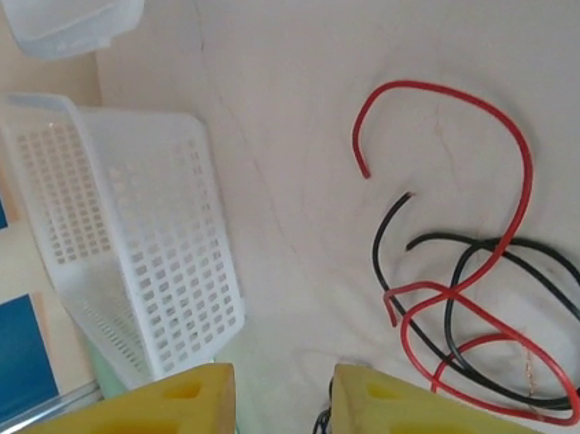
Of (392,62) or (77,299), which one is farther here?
(77,299)

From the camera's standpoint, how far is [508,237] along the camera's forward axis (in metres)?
0.225

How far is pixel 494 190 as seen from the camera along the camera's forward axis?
231 millimetres

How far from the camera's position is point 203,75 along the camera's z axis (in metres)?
0.399

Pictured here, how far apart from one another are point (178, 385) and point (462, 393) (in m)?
0.232

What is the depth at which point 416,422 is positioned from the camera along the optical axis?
7.3 cm

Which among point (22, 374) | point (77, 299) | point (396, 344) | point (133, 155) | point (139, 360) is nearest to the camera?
point (396, 344)

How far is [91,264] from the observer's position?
66.8 cm

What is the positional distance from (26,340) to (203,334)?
50.1 cm

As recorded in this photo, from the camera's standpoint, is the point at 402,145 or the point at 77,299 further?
the point at 77,299

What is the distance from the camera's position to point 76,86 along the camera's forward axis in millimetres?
631

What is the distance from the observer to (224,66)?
0.371 metres

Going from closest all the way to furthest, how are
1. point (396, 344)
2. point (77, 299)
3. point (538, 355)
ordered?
1. point (538, 355)
2. point (396, 344)
3. point (77, 299)

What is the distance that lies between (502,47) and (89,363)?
88.3cm

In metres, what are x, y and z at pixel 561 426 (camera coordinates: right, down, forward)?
(0.121, 0.094, 0.245)

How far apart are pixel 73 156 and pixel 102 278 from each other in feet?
0.498

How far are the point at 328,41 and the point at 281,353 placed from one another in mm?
272

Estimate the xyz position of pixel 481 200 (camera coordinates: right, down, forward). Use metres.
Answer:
(0.084, -0.007, 0.238)

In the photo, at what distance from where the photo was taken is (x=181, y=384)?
84 mm

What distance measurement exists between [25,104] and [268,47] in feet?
0.779

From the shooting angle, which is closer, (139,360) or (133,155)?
(133,155)

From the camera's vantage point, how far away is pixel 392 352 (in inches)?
12.95

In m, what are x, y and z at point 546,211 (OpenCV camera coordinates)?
(0.101, -0.002, 0.215)
